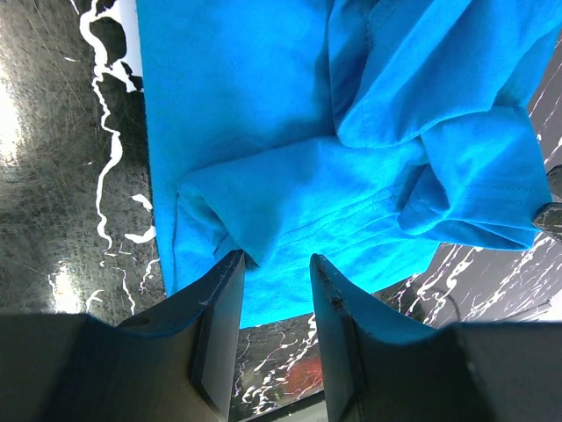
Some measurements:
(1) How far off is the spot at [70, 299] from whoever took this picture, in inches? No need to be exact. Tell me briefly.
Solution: Around 7 inches.
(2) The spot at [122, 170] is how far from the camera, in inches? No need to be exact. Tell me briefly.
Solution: Maybe 6 inches.
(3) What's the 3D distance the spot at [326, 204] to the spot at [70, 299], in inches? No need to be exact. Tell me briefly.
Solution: About 5 inches apart.
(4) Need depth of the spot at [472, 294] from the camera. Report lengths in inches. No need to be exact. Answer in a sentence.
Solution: I'd say 17 inches.
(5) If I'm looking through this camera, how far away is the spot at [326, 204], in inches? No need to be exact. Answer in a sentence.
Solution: I'd say 6 inches.
